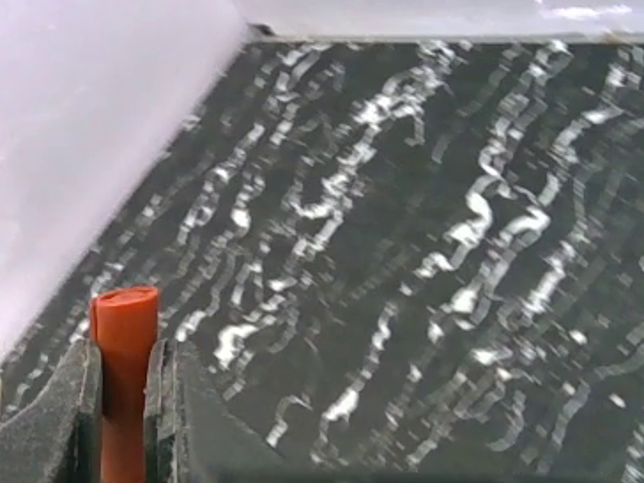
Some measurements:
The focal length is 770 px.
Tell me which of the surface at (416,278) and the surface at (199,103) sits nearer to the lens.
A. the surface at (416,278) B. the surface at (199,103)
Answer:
A. the surface at (416,278)
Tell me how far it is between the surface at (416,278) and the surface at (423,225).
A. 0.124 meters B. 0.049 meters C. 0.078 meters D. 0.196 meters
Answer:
B. 0.049 meters
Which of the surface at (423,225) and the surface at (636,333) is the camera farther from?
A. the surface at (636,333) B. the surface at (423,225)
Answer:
B. the surface at (423,225)
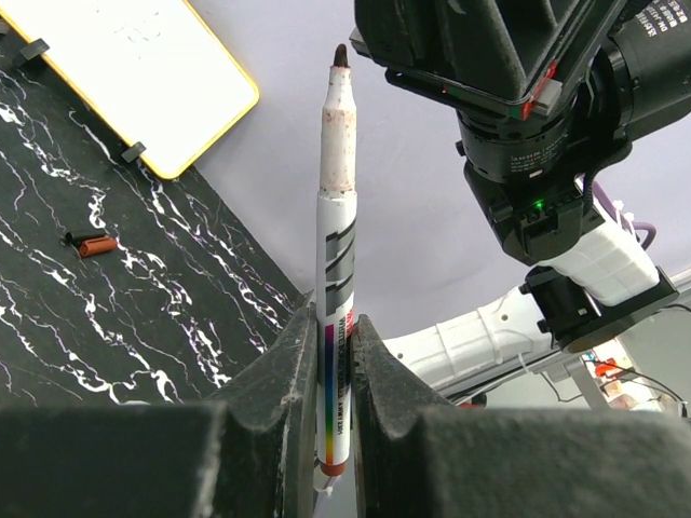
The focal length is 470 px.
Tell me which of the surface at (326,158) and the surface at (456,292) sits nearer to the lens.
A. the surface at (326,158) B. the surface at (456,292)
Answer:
A. the surface at (326,158)
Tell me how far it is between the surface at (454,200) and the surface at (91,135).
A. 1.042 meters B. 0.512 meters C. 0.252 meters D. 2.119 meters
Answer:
B. 0.512 meters
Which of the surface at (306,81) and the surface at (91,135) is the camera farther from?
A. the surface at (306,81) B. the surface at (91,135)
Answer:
A. the surface at (306,81)
